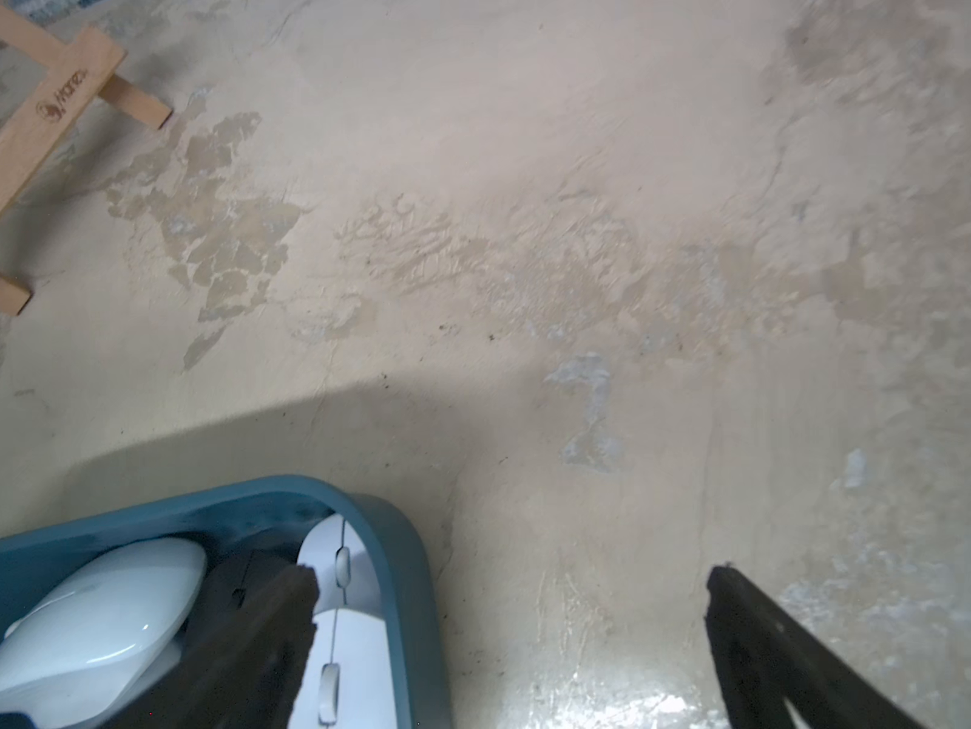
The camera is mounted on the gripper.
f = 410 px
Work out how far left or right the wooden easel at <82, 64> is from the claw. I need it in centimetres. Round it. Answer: left: 27
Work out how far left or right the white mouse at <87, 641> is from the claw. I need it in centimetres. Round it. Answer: left: 17
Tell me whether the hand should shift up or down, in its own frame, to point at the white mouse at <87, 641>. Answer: down
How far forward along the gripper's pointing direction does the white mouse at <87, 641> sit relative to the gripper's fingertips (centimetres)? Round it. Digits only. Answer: 4
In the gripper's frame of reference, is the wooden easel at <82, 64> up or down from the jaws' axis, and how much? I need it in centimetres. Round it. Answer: up: 13
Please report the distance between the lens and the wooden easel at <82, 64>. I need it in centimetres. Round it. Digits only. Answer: 25
